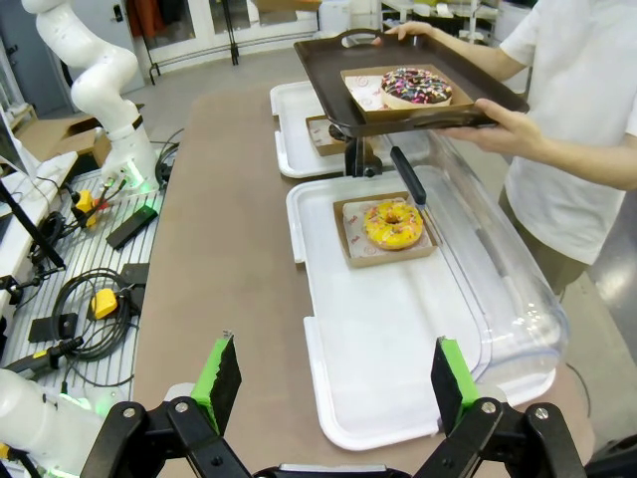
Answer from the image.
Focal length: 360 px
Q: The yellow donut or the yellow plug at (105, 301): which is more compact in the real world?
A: The yellow plug.
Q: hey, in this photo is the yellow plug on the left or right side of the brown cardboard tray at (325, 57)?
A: Left.
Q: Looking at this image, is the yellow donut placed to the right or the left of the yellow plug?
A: Right.
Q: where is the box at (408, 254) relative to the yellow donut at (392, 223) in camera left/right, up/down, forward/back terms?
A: Right 1.8 cm / down 4.8 cm / back 3.2 cm.
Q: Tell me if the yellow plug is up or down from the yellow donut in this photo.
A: Down.
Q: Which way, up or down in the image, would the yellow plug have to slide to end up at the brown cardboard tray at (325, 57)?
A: Up.
